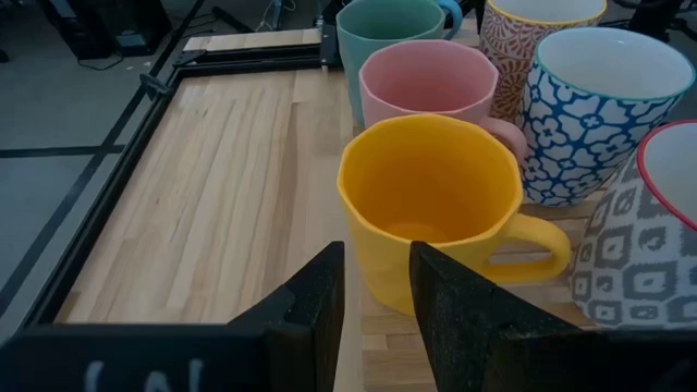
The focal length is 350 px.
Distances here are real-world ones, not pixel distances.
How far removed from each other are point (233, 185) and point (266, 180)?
51 mm

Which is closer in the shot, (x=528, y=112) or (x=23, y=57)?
(x=528, y=112)

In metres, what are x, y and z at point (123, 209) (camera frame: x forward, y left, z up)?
(0.527, 0.343, -0.015)

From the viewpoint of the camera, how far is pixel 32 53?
3.381 metres

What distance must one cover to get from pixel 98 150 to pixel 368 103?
8.959 ft

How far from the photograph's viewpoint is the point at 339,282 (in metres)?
0.086

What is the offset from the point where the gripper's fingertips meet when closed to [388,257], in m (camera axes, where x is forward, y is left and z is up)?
(0.056, -0.007, -0.008)

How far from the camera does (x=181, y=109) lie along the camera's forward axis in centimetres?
69.7

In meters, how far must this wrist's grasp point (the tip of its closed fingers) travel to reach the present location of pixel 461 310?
0.041

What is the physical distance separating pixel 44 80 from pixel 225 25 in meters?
1.645

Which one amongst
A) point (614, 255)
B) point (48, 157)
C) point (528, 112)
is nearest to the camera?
point (614, 255)

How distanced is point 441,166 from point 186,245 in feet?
1.284

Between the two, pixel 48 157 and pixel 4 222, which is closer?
pixel 4 222

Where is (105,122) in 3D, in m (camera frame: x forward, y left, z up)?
(2.550, 1.798, 0.564)

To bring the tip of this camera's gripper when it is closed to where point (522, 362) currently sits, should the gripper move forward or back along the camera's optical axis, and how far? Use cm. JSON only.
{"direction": "back", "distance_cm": 5.9}

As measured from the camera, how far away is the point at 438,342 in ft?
0.273

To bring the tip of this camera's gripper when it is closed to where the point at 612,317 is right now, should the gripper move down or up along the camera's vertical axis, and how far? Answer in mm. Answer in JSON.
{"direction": "down", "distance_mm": 46}

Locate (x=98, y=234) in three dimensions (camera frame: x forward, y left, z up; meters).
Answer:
(0.497, 0.360, -0.050)

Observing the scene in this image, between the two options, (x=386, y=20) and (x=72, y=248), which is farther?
(x=72, y=248)

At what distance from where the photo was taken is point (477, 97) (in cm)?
23.9

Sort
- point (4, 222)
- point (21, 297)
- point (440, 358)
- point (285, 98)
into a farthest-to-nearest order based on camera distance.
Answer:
point (4, 222)
point (21, 297)
point (285, 98)
point (440, 358)

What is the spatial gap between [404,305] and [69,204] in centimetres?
245.2

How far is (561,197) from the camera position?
26.2 cm

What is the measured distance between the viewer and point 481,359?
0.206ft

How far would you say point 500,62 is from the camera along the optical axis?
28.4 cm

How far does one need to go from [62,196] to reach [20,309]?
737 mm

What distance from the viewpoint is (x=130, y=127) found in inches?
97.72
